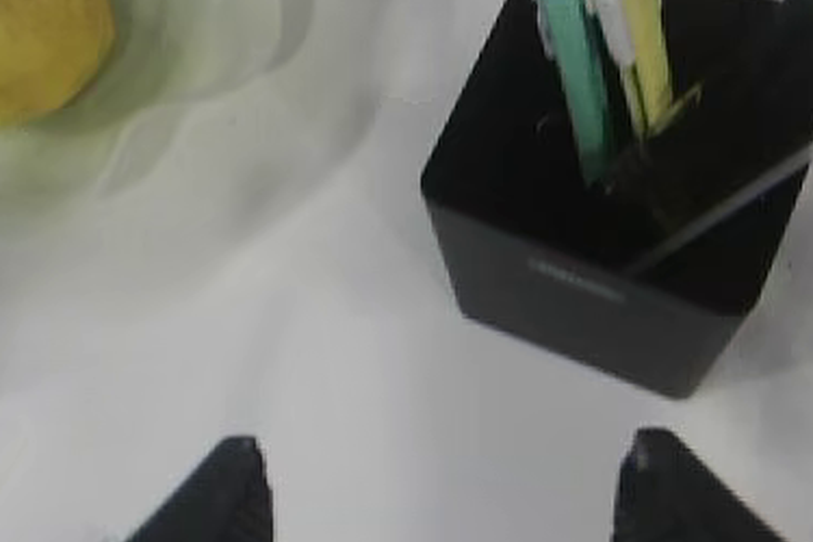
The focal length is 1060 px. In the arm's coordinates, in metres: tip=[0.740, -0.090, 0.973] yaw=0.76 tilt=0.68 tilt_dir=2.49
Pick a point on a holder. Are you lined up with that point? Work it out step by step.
Holder: pixel (534, 243)
Spot straight below the gripper: (509, 484)
Error right in the image ≈ 0.011 m
Error up in the image ≈ 0.046 m
Image right, in the arm's axes = (cos(yaw), sin(yaw)) = (cos(0.76), sin(0.76)) = (0.725, 0.689)
Image up, in the arm's axes = (-sin(yaw), cos(yaw)) = (-0.689, 0.725)
Move = error right × image right + error up × image up = 0.011 × (0.725, 0.689) + 0.046 × (-0.689, 0.725) = (-0.024, 0.041) m
Target = tip + move = (0.740, -0.090) + (-0.024, 0.041) = (0.716, -0.049) m
Length of the move = √((-0.024)² + 0.041²) = 0.048 m
Lined up (within 0.02 m)? 0.048 ≥ 0.02, so no
